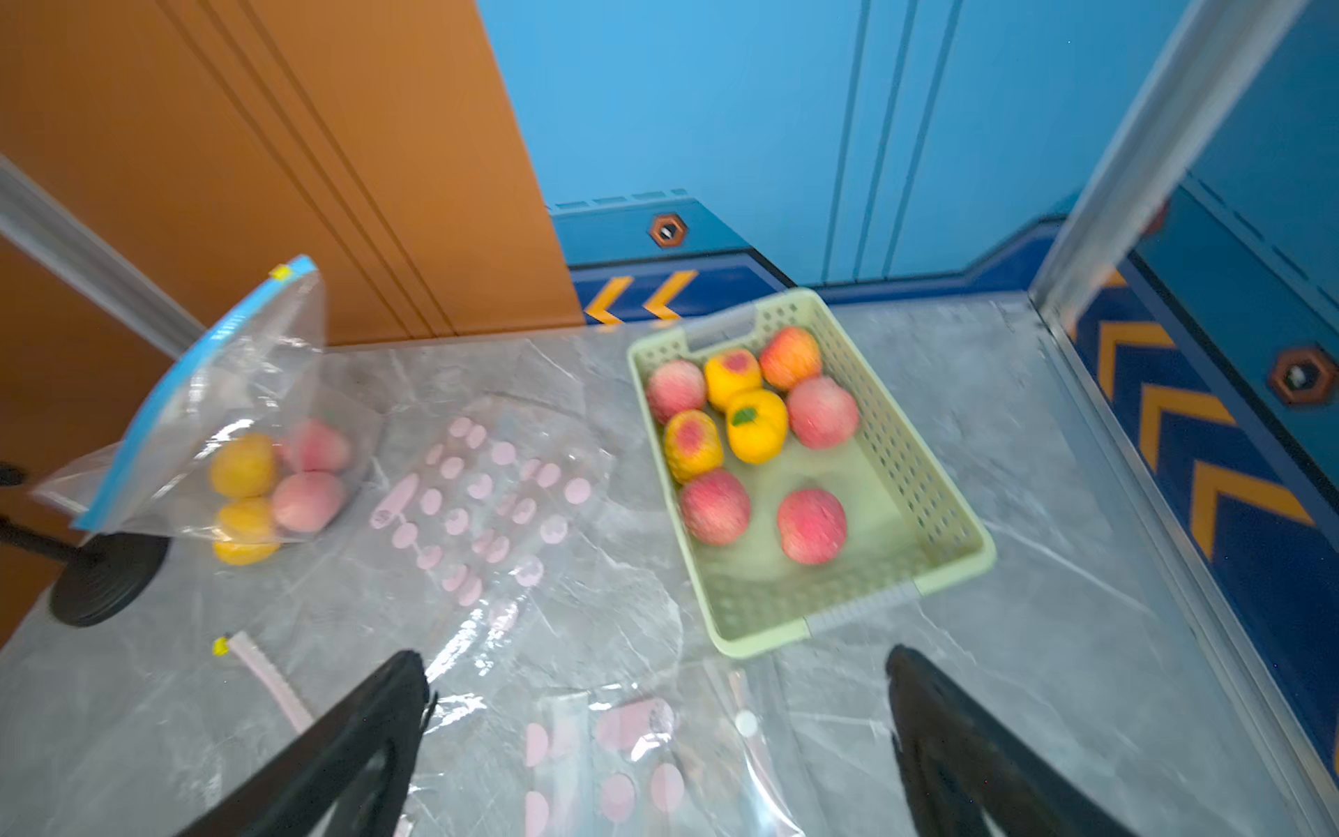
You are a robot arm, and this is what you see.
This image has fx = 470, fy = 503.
### please estimate depth for the pink peach at (811, 515)
about 38.6 centimeters

### I'd like to know the width of the pink peach at (811, 515).
about 5.4 centimeters

